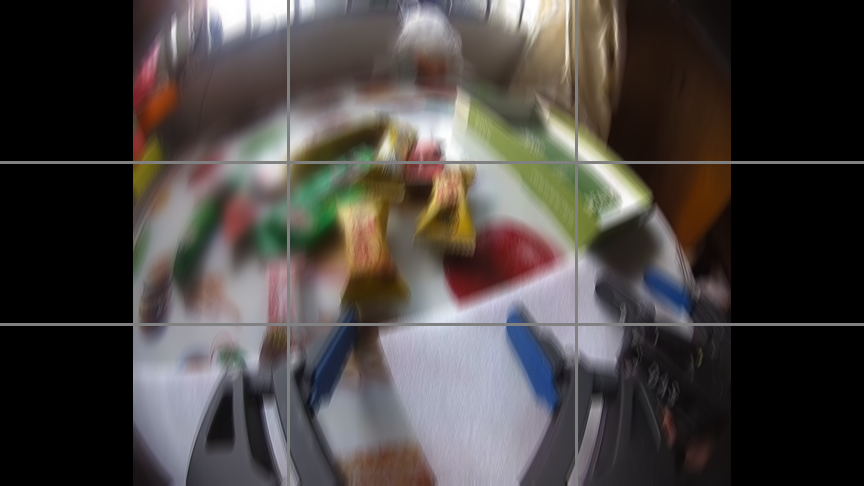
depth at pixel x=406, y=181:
18.9 cm
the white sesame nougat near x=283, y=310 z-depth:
10.2 cm
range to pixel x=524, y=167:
19.2 cm
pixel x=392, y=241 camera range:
15.4 cm
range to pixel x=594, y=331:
11.6 cm
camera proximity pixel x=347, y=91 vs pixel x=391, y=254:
pixel x=391, y=254
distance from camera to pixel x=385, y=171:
14.8 cm
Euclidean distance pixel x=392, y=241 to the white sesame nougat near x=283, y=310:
8.4 cm
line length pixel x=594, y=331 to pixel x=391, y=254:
14.5 cm
